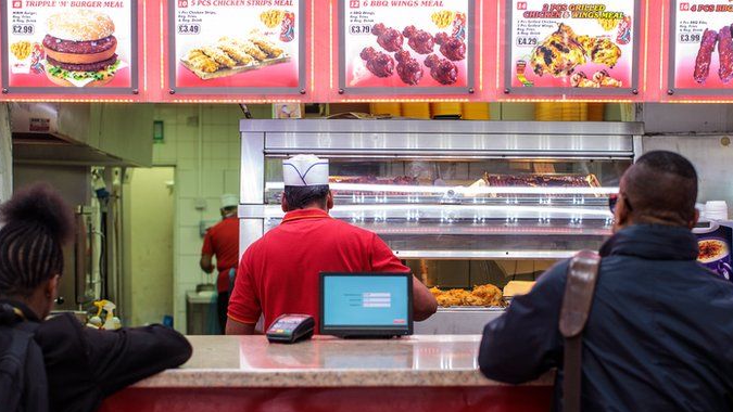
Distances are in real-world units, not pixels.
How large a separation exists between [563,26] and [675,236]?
6.69 ft

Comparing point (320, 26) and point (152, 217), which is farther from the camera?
point (152, 217)

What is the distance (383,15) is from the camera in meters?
3.57

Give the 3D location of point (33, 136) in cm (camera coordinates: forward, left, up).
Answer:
(496, 192, 40)

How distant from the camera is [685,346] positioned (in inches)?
68.3

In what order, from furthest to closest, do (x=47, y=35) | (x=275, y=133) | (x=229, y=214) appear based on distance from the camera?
(x=229, y=214) > (x=275, y=133) > (x=47, y=35)

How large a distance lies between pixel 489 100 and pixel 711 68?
966mm

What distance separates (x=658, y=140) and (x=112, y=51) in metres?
2.75

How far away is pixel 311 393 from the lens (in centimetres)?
219

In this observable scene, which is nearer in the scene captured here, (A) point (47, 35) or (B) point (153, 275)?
(A) point (47, 35)

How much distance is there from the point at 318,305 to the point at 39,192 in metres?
0.99

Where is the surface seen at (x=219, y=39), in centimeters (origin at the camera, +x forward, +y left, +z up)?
(356, 61, 69)

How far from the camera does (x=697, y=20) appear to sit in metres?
3.63

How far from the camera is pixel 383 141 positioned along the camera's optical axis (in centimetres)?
433

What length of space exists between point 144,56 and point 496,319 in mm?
2225

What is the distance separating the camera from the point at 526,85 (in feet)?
11.9

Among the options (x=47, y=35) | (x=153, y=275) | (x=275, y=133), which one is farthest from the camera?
(x=153, y=275)

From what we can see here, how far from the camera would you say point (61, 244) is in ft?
6.22

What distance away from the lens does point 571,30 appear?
143 inches

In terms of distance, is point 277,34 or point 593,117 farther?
point 593,117

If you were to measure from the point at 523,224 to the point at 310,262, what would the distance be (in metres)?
1.64

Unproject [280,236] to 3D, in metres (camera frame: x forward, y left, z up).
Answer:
(3.16, 0.32, -0.11)

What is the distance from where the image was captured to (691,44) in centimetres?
363
